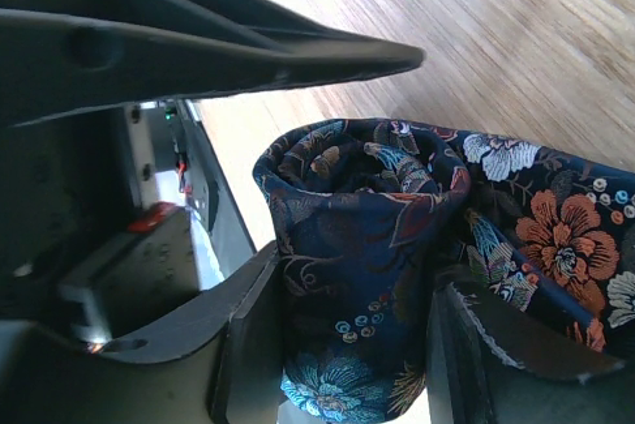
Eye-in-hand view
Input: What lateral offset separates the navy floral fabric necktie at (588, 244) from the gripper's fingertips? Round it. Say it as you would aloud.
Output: Five centimetres to the right
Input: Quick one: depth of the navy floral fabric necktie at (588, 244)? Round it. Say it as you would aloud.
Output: Ten centimetres
